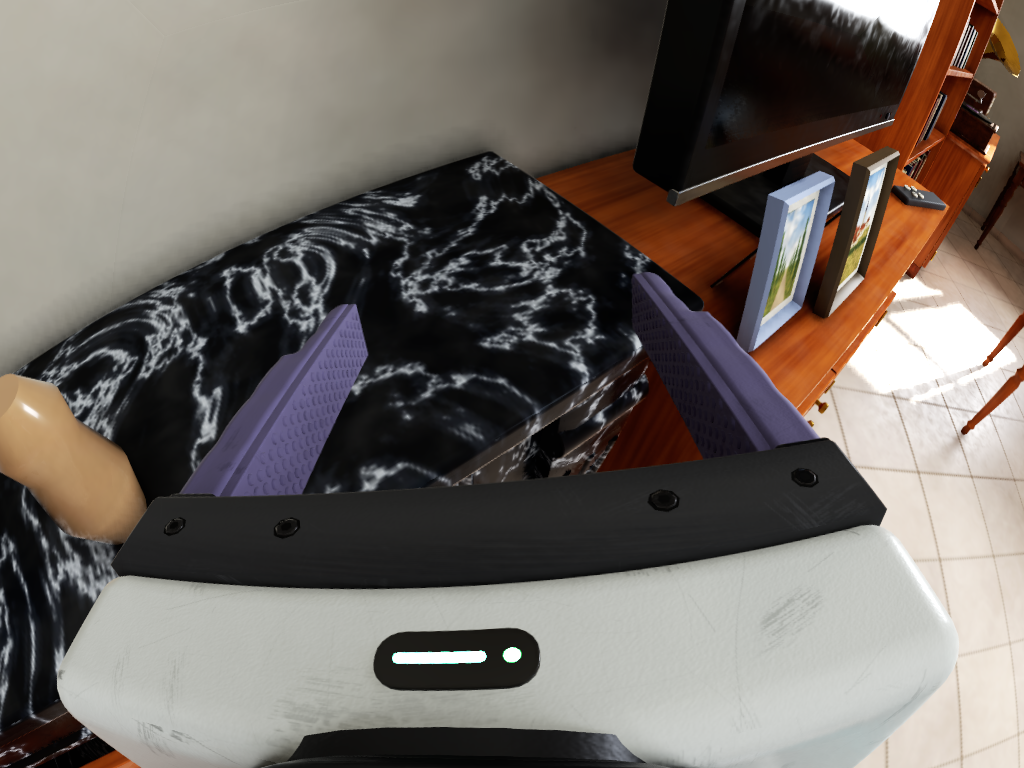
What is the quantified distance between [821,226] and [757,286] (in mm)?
124

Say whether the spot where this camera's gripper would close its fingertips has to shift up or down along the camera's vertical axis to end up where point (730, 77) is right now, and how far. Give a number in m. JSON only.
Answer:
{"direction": "up", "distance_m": 0.230}

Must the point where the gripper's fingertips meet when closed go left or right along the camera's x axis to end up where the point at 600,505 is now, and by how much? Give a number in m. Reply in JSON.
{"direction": "right", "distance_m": 0.020}

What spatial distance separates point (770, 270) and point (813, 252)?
0.392 feet

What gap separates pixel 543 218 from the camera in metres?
0.495

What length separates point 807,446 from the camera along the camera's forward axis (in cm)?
7.8

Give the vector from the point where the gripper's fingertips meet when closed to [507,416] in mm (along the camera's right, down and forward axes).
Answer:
(4, 50, 142)

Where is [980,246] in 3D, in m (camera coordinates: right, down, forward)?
(3.414, -1.002, 2.551)

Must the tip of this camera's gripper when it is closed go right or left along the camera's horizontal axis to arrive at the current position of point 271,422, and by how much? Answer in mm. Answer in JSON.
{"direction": "left", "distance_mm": 57}

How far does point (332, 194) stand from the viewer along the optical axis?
0.492 meters

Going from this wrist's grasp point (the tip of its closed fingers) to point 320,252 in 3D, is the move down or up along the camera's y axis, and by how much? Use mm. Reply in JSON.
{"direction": "up", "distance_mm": 94}

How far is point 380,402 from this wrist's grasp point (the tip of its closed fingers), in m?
0.171

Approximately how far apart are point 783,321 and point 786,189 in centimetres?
16.7

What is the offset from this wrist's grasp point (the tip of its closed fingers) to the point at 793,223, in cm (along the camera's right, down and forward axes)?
(27.3, -12.4, 21.5)

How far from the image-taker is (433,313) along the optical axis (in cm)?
40.4

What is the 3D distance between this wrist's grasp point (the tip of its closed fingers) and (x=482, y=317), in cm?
20.0

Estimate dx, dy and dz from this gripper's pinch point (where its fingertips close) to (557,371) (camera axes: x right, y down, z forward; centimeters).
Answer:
(4.0, 1.9, 16.9)

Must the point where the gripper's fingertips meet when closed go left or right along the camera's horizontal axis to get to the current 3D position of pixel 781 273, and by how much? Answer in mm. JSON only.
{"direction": "right", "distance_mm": 277}

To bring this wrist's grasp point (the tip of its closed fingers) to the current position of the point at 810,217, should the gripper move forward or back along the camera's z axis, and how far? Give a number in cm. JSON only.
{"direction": "forward", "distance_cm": 23.8}

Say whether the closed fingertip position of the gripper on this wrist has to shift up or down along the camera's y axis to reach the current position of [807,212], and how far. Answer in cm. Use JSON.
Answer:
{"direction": "up", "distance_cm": 14.2}
